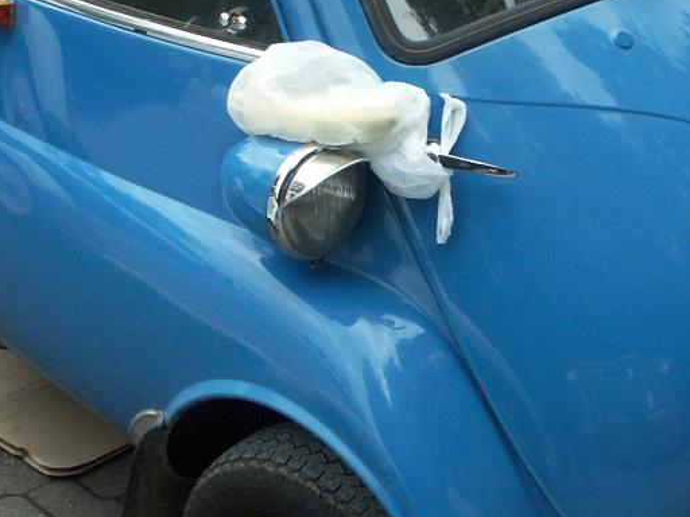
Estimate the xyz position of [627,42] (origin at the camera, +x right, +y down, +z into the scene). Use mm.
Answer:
(494, -378, 2501)

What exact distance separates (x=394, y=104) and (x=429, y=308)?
34 centimetres

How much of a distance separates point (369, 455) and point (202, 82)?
75cm

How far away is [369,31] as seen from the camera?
2.39 meters

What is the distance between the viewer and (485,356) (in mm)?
2297

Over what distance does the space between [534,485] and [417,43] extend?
2.45ft

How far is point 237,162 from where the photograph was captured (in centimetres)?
236

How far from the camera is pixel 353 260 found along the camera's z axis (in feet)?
7.89

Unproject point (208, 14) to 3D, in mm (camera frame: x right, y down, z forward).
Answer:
(-247, -443, 2605)

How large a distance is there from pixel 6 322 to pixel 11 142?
408 millimetres

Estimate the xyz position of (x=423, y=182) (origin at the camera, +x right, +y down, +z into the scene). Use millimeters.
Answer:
(123, -119, 2251)

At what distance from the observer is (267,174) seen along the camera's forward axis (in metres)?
2.30

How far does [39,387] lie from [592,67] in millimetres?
1713

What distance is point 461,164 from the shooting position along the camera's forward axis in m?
2.27

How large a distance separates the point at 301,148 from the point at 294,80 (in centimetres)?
11

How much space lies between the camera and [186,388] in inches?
102

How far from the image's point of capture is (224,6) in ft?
8.46

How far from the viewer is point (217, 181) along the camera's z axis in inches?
101
